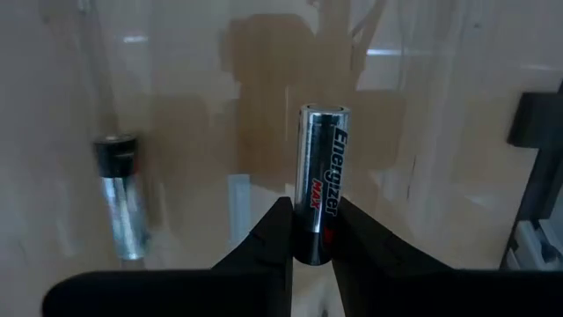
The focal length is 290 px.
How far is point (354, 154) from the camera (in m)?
0.134
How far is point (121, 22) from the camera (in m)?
0.102
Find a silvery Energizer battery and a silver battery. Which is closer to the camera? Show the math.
Silvery Energizer battery: pixel (114, 146), depth ≈ 10.8 cm
Silver battery: pixel (323, 120), depth ≈ 7.6 cm
Compare the depths: 7.6 < 10.8
Answer: silver battery
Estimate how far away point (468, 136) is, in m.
0.140
